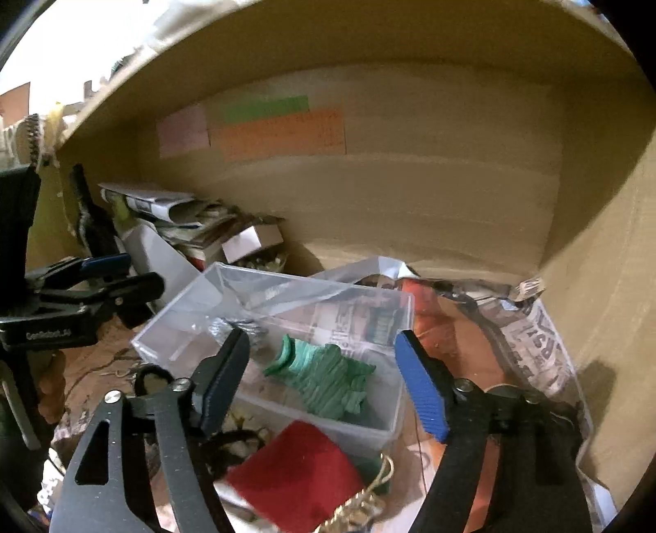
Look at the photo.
the point at 131,140 camera depth: 38.7 cm
dist the point at 282,246 to the point at 131,140: 43.5 cm
dist the point at 321,323 to the point at 520,327: 28.7 cm
